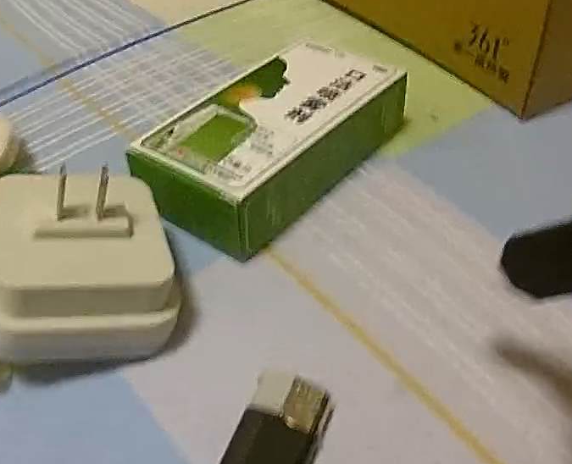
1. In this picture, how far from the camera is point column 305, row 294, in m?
Around 0.217 m
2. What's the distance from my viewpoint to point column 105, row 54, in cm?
Around 34.3 cm
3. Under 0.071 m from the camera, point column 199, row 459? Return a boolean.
False
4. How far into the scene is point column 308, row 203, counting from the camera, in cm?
Around 24.6 cm
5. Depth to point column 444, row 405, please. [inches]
Around 7.3 in
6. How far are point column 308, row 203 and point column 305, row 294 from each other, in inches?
Around 1.7 in
